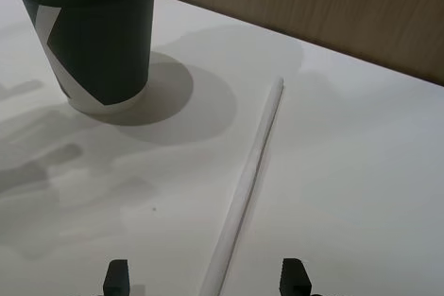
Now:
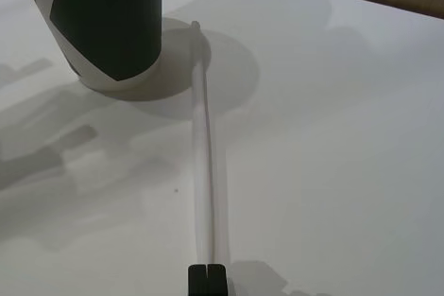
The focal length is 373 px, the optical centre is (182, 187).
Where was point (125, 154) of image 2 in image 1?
[108, 173]
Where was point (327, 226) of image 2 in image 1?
[293, 248]
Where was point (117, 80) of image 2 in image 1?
[105, 105]
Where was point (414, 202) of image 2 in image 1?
[371, 231]
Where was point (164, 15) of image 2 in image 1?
[152, 49]
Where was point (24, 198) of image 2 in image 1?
[7, 209]
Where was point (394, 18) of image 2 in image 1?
[358, 68]
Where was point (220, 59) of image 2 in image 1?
[202, 92]
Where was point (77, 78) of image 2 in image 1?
[67, 99]
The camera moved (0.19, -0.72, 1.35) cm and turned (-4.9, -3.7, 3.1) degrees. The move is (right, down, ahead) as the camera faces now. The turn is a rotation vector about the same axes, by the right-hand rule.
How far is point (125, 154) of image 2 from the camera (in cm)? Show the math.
Same point in image 1: (108, 173)
Lens distortion: small
Corrected for the turn = (108, 173) rotated by (4.9, 3.7, -3.1) degrees = (131, 145)
Shift in y = 145 - 154 = -9 px, too small to triangulate
Estimated depth ≈ 22.5 cm
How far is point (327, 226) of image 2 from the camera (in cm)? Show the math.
Same point in image 1: (293, 248)
Lens distortion: small
Corrected for the turn = (293, 248) rotated by (4.9, 3.7, -3.1) degrees = (321, 210)
Shift in y = 210 - 226 = -16 px
Pixels from centre = 210 - 187 = 23 px
Depth = (focal length · move down - pixels from centre · move ahead) / shift = (373 · (-0.72) - 23 · 1.35) / (-16) = (-268.56 - 31.05) / (-16) = -299.61 / (-16) = 18.7 cm
